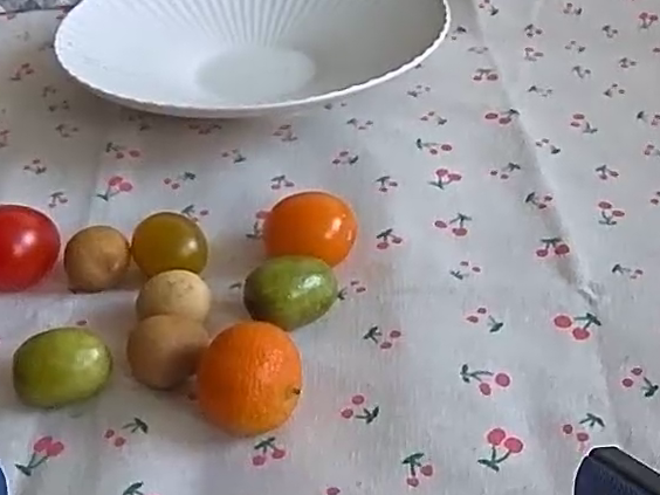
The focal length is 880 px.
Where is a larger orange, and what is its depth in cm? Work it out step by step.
Pixel: (248, 380)
Endpoints: (248, 321), (248, 434)
Apparent span = 434 − 321 = 113 px
Real span ≈ 3.7 cm
Distance from the camera = focal length × real span ÷ apparent span = 880 × 3.7 ÷ 113 = 28.8 cm
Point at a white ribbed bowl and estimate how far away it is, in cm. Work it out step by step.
Pixel: (268, 27)
Endpoints: (55, 46), (448, 17)
Apparent span = √((448 − 55)² + (46 − 17)²) = 394 px
Real span ≈ 21.2 cm
Distance from the camera = focal length × real span ÷ apparent span = 880 × 21.2 ÷ 394 = 47.4 cm
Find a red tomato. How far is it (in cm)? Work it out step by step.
Pixel: (14, 243)
Endpoints: (15, 205), (15, 290)
Apparent span = 290 − 205 = 85 px
Real span ≈ 3.5 cm
Distance from the camera = focal length × real span ÷ apparent span = 880 × 3.5 ÷ 85 = 36.2 cm
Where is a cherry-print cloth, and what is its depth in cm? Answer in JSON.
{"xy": [639, 222], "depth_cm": 36.2}
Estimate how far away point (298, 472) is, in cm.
27.2
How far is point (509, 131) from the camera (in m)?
0.429
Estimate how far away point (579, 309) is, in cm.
32.2
